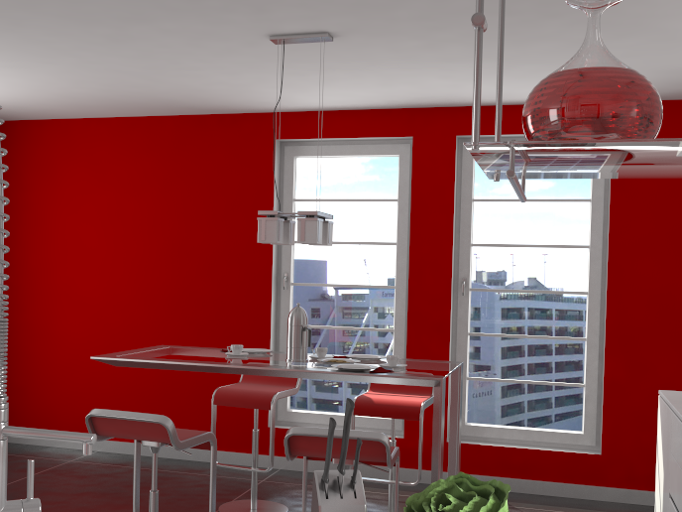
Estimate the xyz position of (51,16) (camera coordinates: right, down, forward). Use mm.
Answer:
(-1356, -1120, 4078)

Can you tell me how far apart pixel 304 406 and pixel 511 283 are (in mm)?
1738

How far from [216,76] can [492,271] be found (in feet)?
7.58

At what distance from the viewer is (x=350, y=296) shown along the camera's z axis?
6391mm

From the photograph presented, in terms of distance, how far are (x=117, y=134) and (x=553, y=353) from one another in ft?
11.9

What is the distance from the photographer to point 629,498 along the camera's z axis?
576cm

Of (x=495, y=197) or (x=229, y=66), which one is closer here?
(x=229, y=66)

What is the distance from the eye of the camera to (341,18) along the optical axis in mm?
4069

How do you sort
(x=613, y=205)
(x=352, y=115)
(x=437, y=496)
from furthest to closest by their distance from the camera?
(x=352, y=115) → (x=613, y=205) → (x=437, y=496)

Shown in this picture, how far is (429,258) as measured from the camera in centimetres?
614

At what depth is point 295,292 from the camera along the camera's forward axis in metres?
6.49

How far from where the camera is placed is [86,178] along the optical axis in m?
6.80

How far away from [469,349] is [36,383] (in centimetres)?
342

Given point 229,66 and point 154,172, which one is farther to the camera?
point 154,172

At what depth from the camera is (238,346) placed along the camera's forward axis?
4434mm

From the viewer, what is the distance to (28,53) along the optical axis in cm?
478

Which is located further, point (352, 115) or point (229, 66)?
point (352, 115)

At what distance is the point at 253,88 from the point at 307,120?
0.81m

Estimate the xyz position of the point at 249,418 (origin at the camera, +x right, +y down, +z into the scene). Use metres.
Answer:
(-0.68, 1.20, 6.42)

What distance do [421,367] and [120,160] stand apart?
11.6 ft

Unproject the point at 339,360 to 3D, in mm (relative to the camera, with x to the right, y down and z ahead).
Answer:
(-8, 508, 4259)

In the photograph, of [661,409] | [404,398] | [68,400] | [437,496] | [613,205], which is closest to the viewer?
[437,496]

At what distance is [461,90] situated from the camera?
561 centimetres
